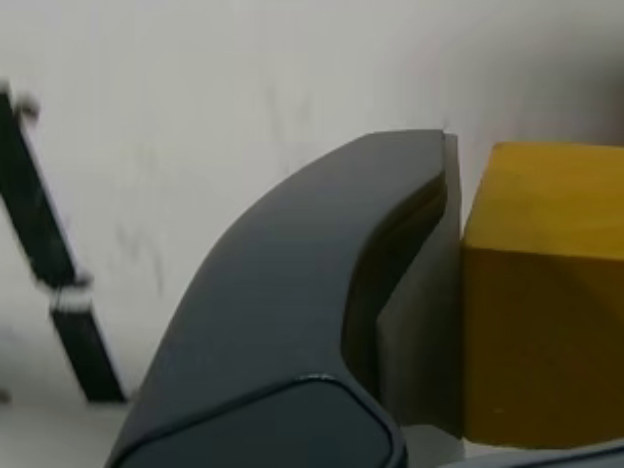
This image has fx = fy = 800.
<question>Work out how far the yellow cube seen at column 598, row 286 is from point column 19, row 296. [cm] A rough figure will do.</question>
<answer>about 29 centimetres</answer>
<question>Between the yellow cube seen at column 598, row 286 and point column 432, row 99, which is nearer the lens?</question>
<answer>the yellow cube seen at column 598, row 286</answer>
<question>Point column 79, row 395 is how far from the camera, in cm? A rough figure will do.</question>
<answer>about 37 centimetres</answer>
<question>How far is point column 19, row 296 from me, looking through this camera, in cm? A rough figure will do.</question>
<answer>about 34 centimetres</answer>
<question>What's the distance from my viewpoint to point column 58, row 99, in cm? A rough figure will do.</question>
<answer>about 29 centimetres</answer>
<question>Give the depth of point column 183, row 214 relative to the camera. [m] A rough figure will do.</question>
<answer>about 0.30 metres</answer>
